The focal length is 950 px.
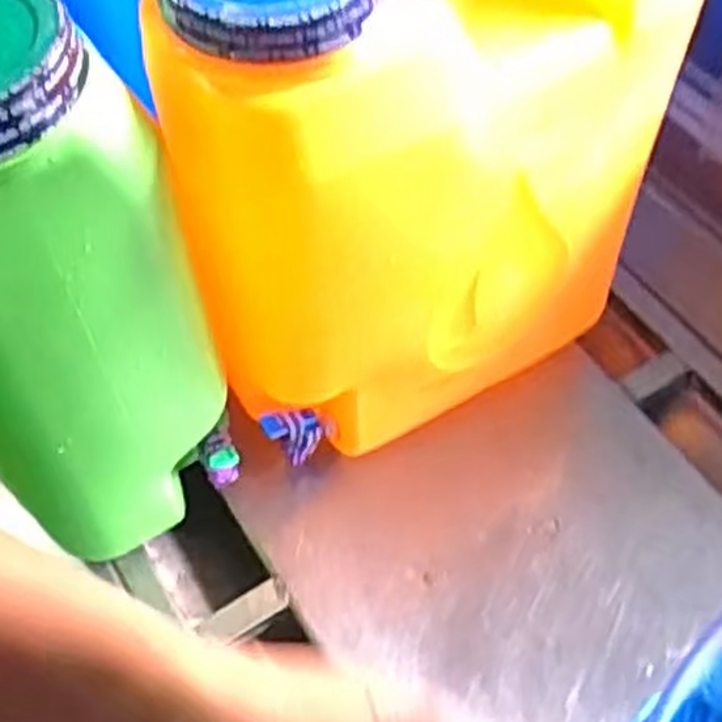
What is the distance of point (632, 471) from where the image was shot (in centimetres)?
79.7

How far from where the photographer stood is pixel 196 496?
816 millimetres

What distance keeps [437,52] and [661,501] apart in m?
0.436

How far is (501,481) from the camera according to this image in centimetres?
80.3

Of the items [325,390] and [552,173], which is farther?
[325,390]

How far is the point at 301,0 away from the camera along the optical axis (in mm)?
473

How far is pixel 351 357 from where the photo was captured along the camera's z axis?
0.667 meters

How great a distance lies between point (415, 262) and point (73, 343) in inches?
8.38

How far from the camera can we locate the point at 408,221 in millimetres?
560

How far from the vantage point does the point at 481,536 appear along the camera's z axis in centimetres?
76.3

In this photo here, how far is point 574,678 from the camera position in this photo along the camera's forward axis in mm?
692

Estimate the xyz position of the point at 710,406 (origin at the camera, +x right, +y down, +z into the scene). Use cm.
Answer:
(31.1, 4.1, 85.7)

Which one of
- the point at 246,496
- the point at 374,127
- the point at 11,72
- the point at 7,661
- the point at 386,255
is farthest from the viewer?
the point at 246,496

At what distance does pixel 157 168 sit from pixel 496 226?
0.218 meters

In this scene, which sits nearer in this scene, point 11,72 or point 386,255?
point 11,72

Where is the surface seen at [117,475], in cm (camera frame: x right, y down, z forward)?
(-16.4, 7.7, 62.5)

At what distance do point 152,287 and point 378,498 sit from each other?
339 mm

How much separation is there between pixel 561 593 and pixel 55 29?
0.532 meters

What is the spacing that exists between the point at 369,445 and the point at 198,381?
206 millimetres

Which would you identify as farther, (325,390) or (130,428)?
(325,390)

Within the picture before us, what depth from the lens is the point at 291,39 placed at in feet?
1.536

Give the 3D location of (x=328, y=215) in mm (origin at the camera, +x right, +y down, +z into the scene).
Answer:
(-19, -82, 541)

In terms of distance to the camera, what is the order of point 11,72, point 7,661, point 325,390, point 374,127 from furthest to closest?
point 325,390
point 374,127
point 11,72
point 7,661
